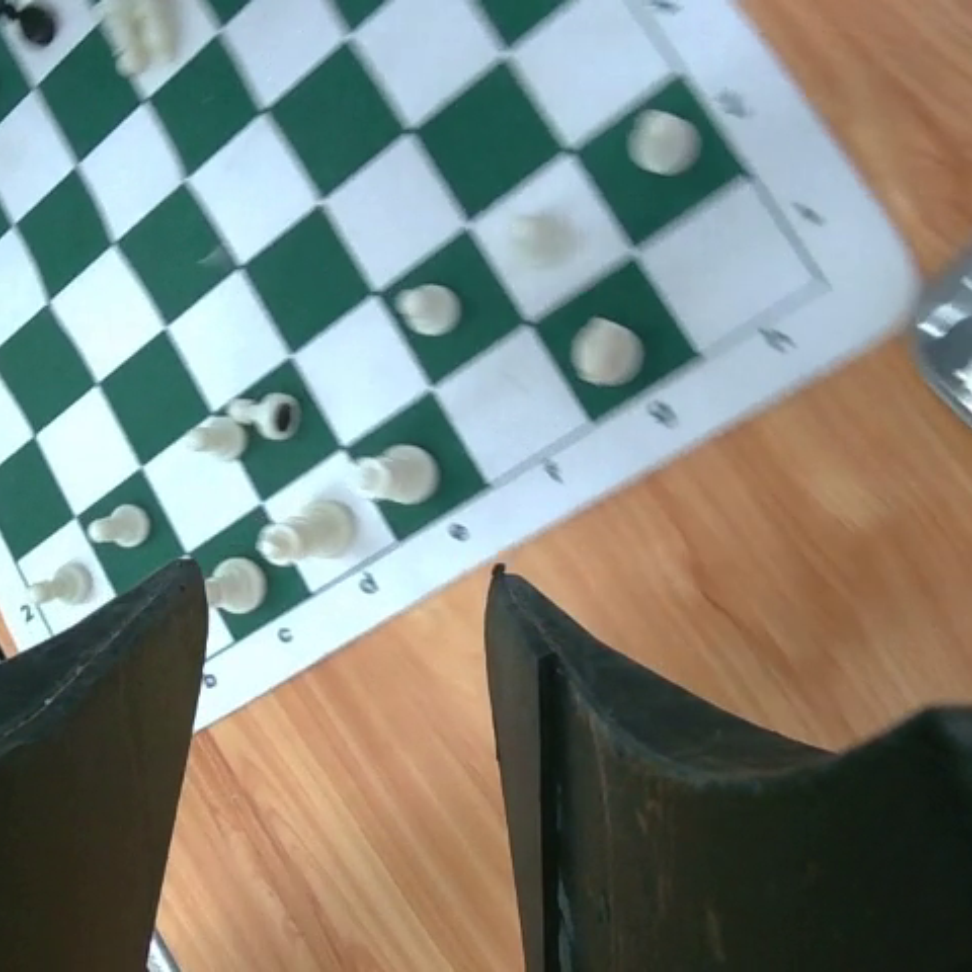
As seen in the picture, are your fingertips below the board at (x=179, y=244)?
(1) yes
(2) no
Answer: 1
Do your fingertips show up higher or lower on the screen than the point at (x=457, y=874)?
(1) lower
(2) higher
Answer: 2
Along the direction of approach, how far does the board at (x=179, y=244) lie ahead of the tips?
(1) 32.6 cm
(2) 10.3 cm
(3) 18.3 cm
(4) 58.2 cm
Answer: 3
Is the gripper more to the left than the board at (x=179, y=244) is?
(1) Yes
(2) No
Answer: 2
